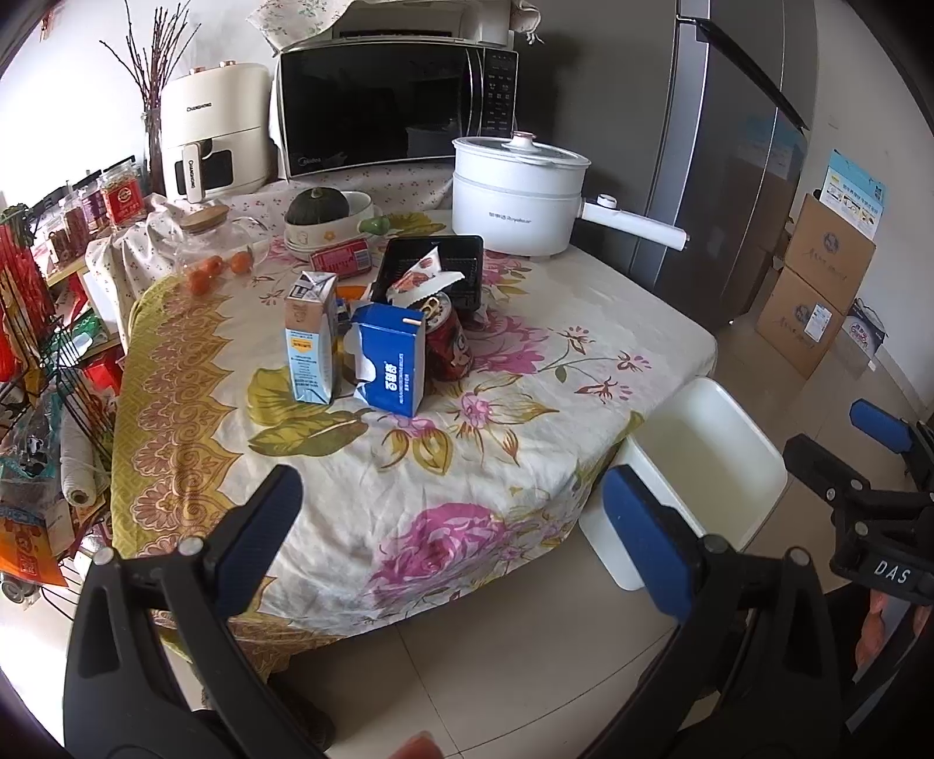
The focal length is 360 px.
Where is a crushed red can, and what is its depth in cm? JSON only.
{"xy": [445, 344], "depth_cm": 31.2}
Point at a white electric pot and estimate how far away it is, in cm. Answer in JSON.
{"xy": [517, 191], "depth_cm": 47.8}
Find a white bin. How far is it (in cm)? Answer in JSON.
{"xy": [701, 457], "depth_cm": 47.5}
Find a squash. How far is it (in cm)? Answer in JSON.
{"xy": [319, 204], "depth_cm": 48.2}
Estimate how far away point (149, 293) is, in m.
0.461
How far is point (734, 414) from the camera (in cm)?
40.8
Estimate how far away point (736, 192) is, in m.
0.545
